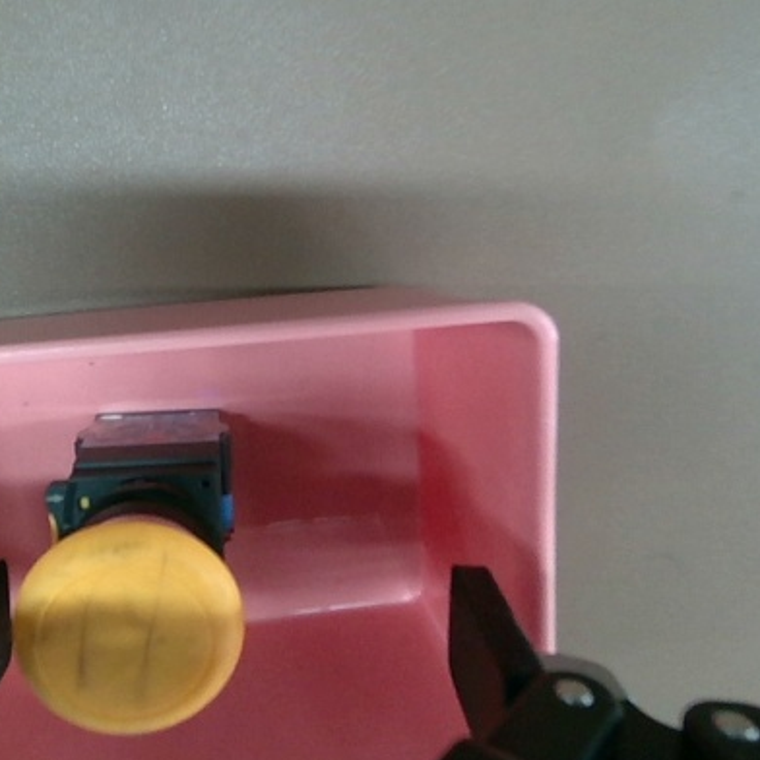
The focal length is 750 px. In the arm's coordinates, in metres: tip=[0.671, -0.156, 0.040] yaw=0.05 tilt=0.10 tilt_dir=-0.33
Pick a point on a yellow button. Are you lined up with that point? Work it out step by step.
Yellow button: pixel (130, 629)
Spot straight below the gripper: (231, 514)
Error right in the picture ≈ -0.017 m
Error up in the picture ≈ 0.016 m, after correcting for the viewing angle (in raw pixels, the point is below the landing spot)
Picture right, in the arm's axes = (cos(yaw), sin(yaw)) = (cos(0.05), sin(0.05)) = (0.999, 0.050)
Picture up, in the arm's axes = (-sin(yaw), cos(yaw)) = (-0.050, 0.999)
Move = error right × picture right + error up × picture up = -0.017 × (0.999, 0.050) + 0.016 × (-0.050, 0.999) = (-0.018, 0.015) m
Goal = tip + move = (0.671, -0.156) + (-0.018, 0.015) = (0.653, -0.141) m
Length of the move = √((-0.018)² + 0.015²) = 0.023 m
Lined up (within 0.02 m)? 0.023 ≥ 0.02, so no
